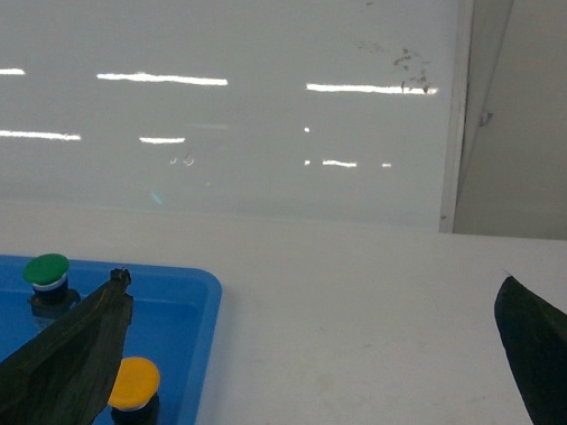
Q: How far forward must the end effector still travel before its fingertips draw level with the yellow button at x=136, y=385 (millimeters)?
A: About 118 millimeters
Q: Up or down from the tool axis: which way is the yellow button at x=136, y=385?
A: Down
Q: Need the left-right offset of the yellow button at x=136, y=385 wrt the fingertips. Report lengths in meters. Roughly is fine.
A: 0.10 meters left
